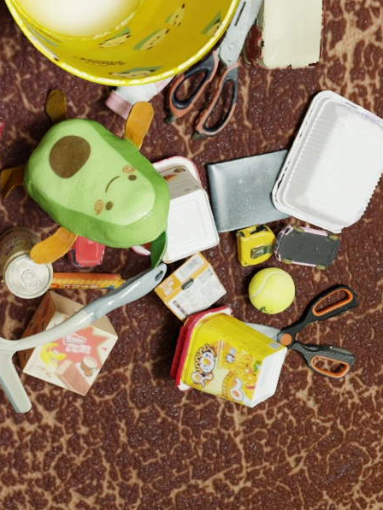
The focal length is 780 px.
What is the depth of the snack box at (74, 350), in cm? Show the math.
Endpoints: (79, 302), (40, 379)
Real span ~ 11.4 cm
Span in the image = sqrt((79 - 40)**2 + (379 - 302)**2) = 86 px
Distance from the camera = focal length * real span / span in the image = 780 * 11.4 / 86 = 103.4 cm
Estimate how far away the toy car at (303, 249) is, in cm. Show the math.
Endpoints: (275, 241), (338, 251)
Real span ~ 9.0 cm
Span in the image = sqrt((338 - 275)**2 + (251 - 241)**2) = 64 px
Distance from the camera = focal length * real span / span in the image = 780 * 9.0 / 64 = 109.7 cm
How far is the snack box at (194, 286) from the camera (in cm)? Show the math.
Endpoints: (167, 307), (212, 267)
Real span ~ 8.0 cm
Span in the image = sqrt((212 - 167)**2 + (307 - 267)**2) = 60 px
Distance from the camera = focal length * real span / span in the image = 780 * 8.0 / 60 = 104.0 cm
